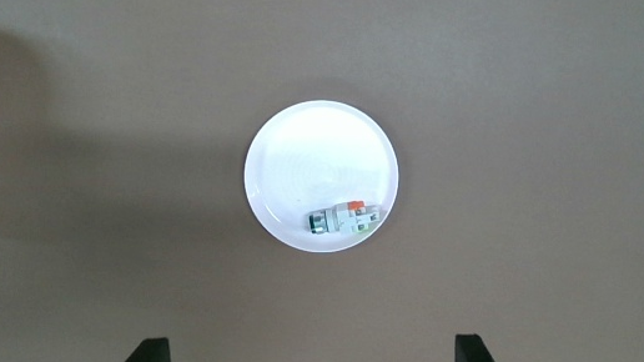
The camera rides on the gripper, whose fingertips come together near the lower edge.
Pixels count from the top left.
Vertically, in the gripper's view, how far is the white plate seen at (x=321, y=155) from the jaws' center line? In meters, please. Round it. Reply in plain English.
Answer: 0.03 m up in the tool frame.
Along the approach axis only, how far from the fingertips to the white plate seen at (x=321, y=155)? In meters, please. Round it. Reply in plain English.
Answer: Looks like 0.43 m.
